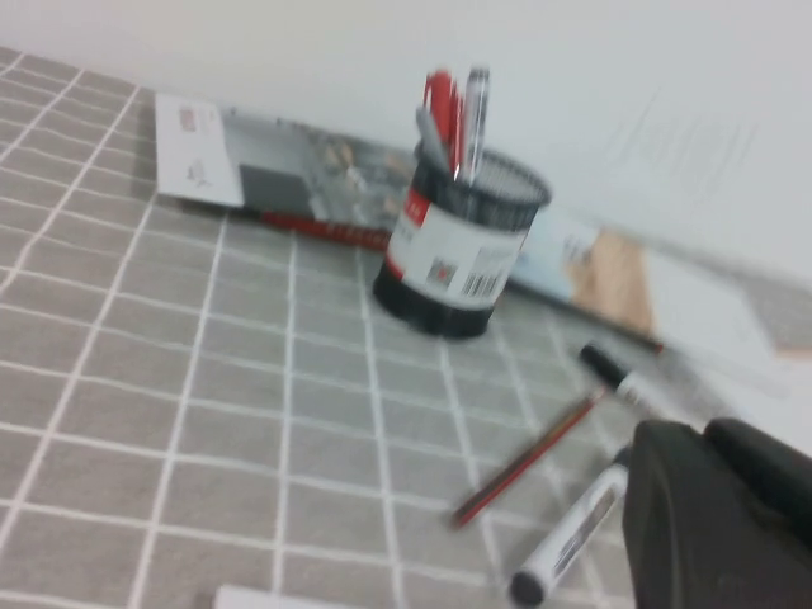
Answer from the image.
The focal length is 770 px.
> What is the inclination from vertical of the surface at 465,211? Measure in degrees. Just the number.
0
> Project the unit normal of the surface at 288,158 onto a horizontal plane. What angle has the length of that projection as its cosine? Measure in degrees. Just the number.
88
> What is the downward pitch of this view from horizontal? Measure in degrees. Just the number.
27
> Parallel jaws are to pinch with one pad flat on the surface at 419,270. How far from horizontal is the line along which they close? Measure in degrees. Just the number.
2
